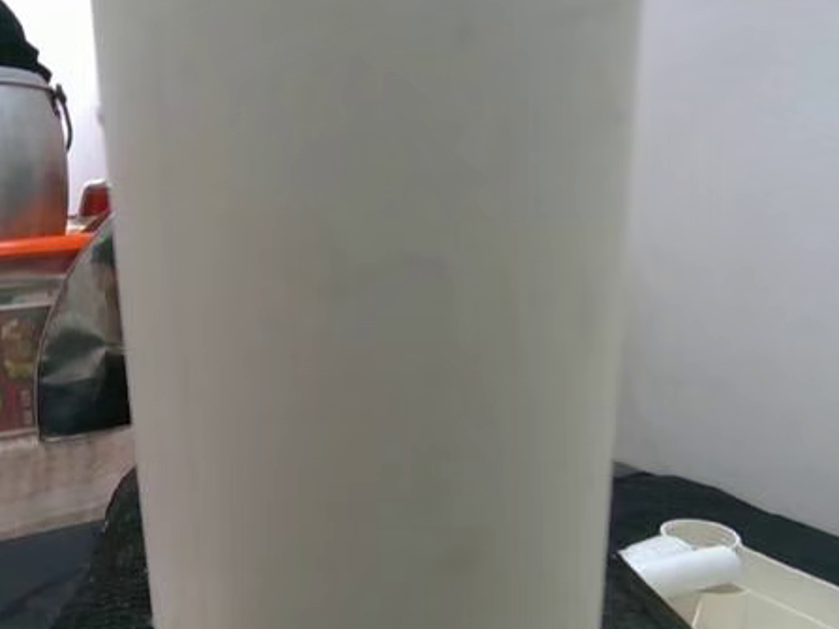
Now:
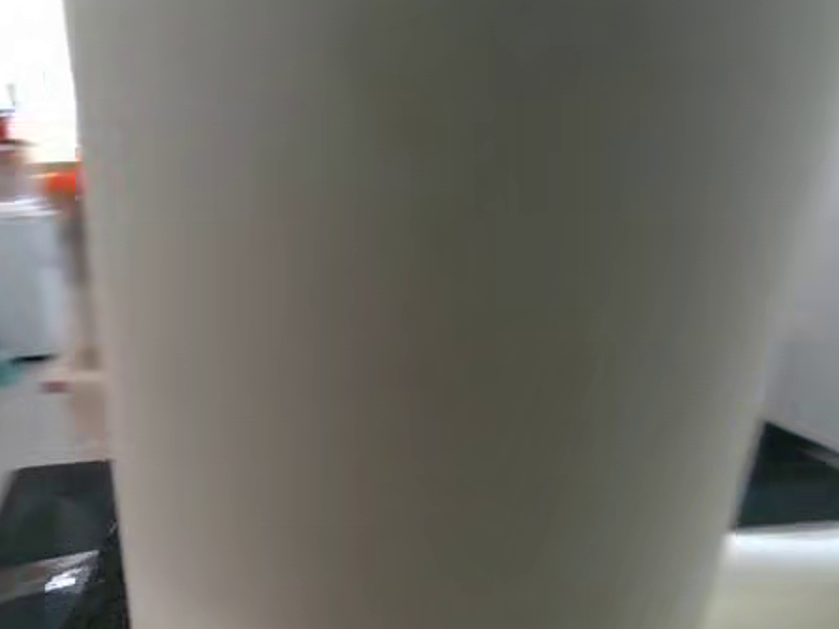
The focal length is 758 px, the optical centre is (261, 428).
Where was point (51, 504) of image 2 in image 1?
out of view
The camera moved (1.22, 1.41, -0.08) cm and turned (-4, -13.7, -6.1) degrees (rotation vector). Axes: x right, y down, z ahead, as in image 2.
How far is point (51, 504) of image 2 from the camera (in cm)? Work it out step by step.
Match in image 1: out of view, so can't triangulate
Depth by eye ≈ 74.3 cm
